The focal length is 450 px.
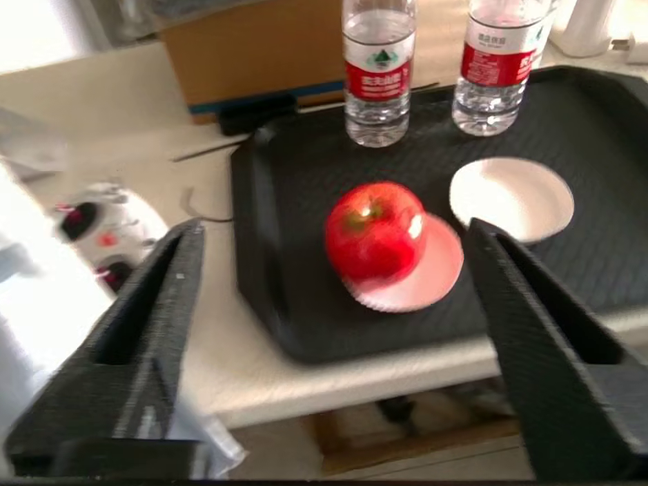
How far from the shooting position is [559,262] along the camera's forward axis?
394mm

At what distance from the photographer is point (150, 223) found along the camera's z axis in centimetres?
41.0

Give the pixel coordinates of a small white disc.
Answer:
[422,270]

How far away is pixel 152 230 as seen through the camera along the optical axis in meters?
0.399

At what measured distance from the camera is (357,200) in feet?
1.163

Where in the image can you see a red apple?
[376, 232]
